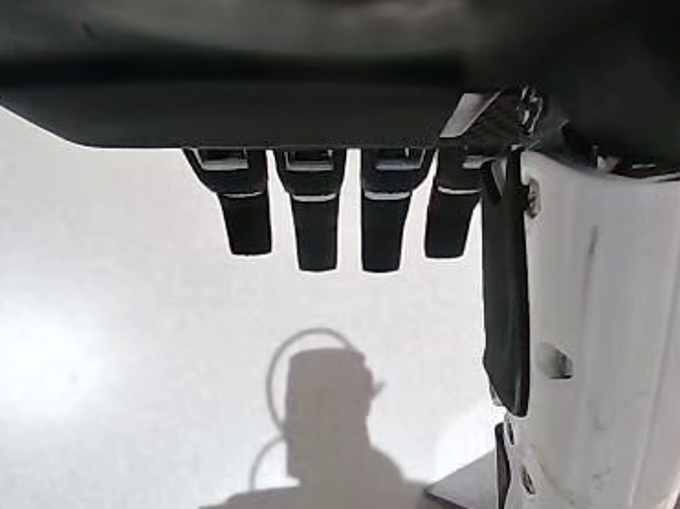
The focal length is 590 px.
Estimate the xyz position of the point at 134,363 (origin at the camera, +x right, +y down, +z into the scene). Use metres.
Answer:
(-0.220, 0.118, 0.636)

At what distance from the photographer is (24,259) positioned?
676 millimetres

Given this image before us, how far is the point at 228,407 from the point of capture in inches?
24.45

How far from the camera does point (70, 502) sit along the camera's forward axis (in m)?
0.582

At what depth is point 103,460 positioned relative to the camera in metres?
0.597

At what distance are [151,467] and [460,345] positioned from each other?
351 mm

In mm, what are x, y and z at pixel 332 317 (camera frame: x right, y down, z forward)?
(-8, 71, 660)

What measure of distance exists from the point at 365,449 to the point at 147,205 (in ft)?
1.230

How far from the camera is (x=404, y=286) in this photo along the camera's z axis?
674mm

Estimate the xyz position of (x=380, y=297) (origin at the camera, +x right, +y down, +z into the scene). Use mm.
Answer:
(46, 49, 669)

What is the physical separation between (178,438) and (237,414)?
64 millimetres

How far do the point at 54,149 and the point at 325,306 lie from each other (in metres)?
0.378

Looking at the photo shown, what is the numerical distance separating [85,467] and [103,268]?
21.6 cm

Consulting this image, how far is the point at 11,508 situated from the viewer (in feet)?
1.896

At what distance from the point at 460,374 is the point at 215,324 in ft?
0.903

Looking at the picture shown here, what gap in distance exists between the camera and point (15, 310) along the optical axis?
0.653 metres

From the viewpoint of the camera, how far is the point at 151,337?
0.647 metres

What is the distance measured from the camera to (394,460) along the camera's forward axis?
1.981ft
